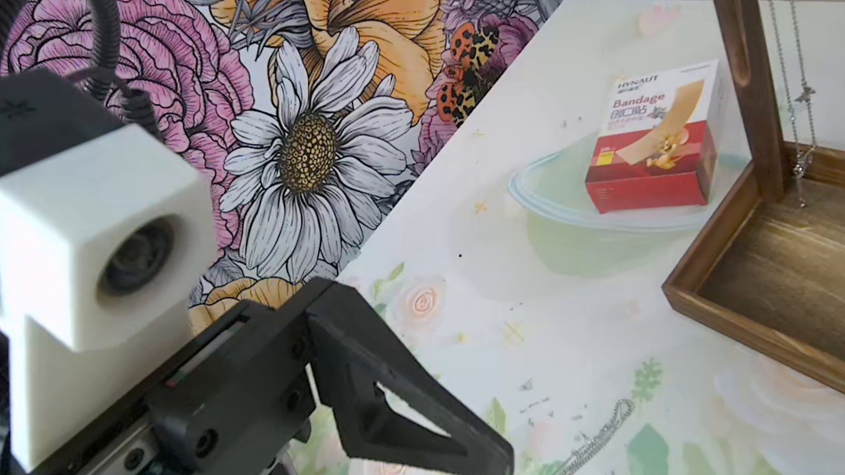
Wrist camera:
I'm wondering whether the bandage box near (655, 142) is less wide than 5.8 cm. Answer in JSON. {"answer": false}
